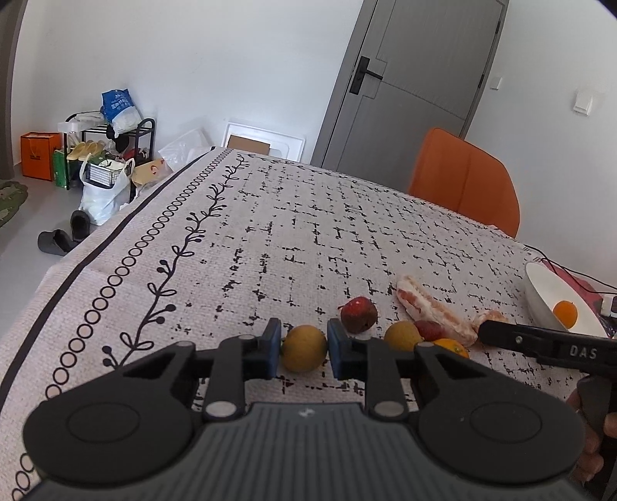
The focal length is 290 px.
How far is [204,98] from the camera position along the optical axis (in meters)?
1.427

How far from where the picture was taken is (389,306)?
0.741 feet

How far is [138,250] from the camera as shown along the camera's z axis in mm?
190

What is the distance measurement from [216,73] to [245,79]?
0.180m

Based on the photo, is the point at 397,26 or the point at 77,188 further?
the point at 77,188

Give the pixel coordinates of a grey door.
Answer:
(416, 77)

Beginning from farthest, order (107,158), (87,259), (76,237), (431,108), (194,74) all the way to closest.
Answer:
1. (431,108)
2. (194,74)
3. (107,158)
4. (76,237)
5. (87,259)

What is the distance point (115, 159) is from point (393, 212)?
4.956 feet

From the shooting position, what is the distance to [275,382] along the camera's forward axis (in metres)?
0.143

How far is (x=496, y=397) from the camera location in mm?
55

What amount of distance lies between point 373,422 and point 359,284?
0.182 m

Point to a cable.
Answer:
(570, 273)

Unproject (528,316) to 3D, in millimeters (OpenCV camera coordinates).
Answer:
(286, 77, 282)

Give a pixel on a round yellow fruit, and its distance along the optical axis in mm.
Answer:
(304, 352), 135 mm

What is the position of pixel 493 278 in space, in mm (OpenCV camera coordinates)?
(255, 29, 330)

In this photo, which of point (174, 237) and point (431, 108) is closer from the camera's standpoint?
point (174, 237)

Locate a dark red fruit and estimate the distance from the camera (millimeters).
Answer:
[359, 313], 183 millimeters

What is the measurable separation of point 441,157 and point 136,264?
2.567ft

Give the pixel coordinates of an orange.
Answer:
(451,345)

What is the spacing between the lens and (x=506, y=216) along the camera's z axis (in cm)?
78.0

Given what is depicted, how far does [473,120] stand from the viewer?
4.782ft

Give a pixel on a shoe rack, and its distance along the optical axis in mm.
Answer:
(107, 146), 1365 mm

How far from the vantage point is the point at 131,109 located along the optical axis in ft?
4.274
